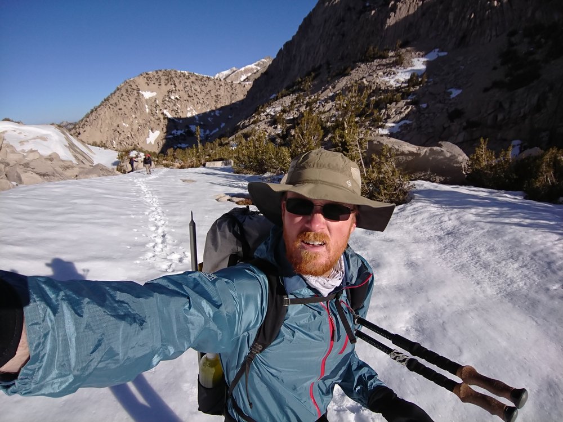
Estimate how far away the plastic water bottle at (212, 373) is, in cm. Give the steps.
Endpoints: (210, 353), (210, 388)
Actual span: about 19.9 cm
Span in the image = 388 - 353 = 35 px
Focal length: about 260 px
Distance from the camera = focal length * actual span / span in the image = 260 * 19.9 / 35 = 147.8 cm
